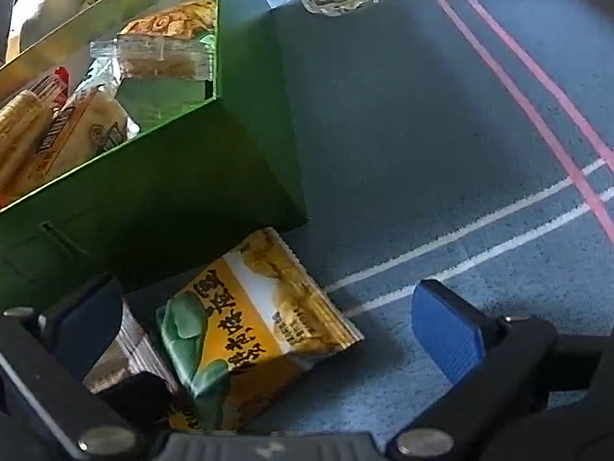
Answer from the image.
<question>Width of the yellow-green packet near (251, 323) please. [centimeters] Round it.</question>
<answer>approx. 6 centimeters</answer>
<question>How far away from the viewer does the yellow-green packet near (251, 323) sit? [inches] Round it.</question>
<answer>approx. 7 inches</answer>
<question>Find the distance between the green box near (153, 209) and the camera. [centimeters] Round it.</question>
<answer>approx. 20 centimeters</answer>
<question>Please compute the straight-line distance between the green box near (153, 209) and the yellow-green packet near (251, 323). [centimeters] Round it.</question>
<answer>approx. 6 centimeters</answer>
